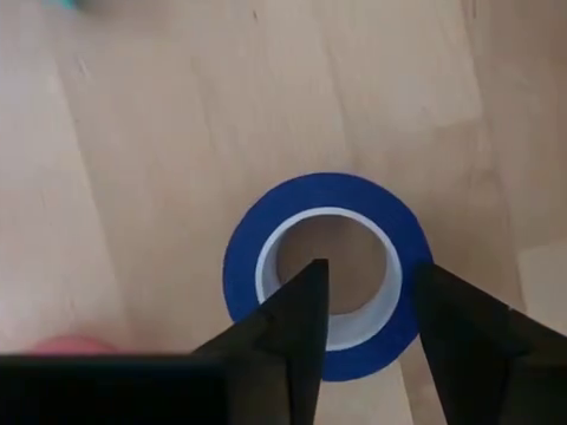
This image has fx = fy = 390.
in-hand camera vertical offset from the gripper's centerline to the blue tape roll ... Down by 1.3 centimetres.
the blue tape roll lateral offset from jaws ... Left by 0.2 centimetres.
